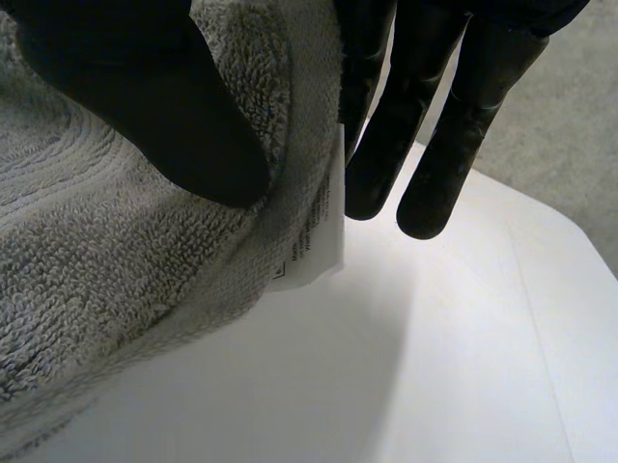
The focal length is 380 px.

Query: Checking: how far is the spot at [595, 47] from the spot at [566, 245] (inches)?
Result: ~9.7 inches
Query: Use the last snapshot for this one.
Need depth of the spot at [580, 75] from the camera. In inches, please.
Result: ~18.5 inches
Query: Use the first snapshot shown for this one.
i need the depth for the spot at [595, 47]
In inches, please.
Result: ~17.9 inches
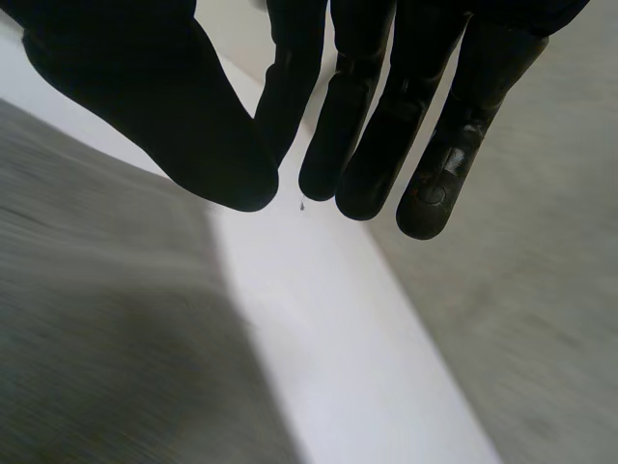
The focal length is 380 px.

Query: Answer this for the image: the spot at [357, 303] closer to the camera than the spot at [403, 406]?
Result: no
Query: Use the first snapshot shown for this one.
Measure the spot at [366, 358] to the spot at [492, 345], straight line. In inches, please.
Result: ~3.6 inches
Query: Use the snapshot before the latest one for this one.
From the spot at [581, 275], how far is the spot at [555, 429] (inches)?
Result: ~9.3 inches
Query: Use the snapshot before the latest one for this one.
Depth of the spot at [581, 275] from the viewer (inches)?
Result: ~14.5 inches
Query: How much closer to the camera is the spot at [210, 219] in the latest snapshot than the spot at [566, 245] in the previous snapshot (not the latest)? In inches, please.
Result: 3.1 inches
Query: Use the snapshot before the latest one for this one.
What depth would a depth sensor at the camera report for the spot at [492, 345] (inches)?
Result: ~8.8 inches
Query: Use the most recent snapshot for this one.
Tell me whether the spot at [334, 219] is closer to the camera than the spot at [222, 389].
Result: no
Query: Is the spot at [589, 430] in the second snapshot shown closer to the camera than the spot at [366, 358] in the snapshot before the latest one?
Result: no
